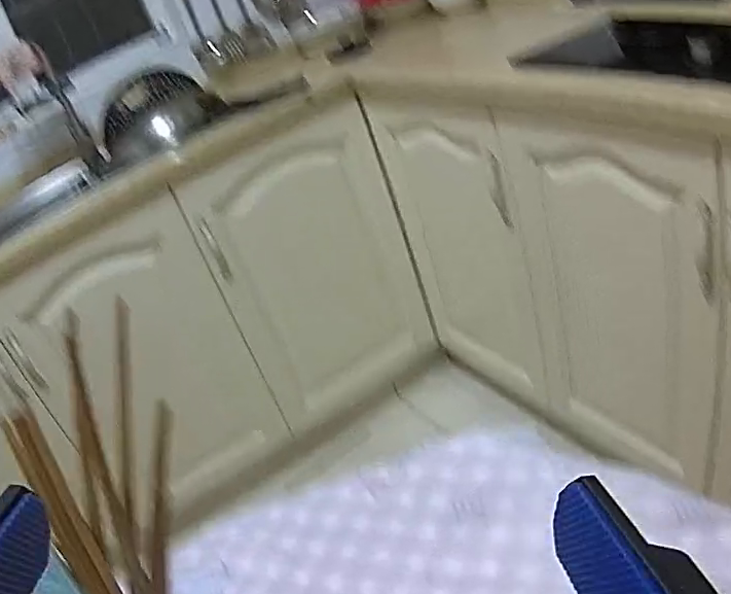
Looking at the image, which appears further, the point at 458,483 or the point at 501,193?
the point at 501,193

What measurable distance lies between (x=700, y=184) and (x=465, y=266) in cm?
65.6

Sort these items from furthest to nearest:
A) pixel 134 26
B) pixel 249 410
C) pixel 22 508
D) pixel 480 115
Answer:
1. pixel 134 26
2. pixel 249 410
3. pixel 480 115
4. pixel 22 508

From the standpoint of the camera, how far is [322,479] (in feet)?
4.745

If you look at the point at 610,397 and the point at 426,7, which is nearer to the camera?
the point at 610,397

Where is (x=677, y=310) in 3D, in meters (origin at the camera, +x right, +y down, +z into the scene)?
(0.445, 0.017, 0.828)

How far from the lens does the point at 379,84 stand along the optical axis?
3.900ft

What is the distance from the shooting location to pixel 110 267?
113.2 centimetres

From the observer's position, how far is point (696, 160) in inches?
26.45

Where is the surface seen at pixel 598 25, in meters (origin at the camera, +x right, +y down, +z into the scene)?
(0.434, -0.491, 1.031)

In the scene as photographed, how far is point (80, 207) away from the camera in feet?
3.522

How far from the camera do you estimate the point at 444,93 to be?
1.032 metres

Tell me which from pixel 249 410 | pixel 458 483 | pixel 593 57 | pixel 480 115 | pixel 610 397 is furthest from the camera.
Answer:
pixel 249 410

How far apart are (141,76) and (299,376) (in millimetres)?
799

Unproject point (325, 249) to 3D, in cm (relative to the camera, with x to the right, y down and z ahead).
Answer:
(-8.5, -10.2, 136.3)

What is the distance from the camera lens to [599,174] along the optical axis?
83.4cm

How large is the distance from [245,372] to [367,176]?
1.639ft

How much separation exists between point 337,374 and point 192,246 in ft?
1.587

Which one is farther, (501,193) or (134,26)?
(134,26)

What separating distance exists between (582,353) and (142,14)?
144.8 centimetres

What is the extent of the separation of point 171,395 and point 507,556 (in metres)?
1.048

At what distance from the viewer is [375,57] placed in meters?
1.348

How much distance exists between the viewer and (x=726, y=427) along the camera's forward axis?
0.834 metres
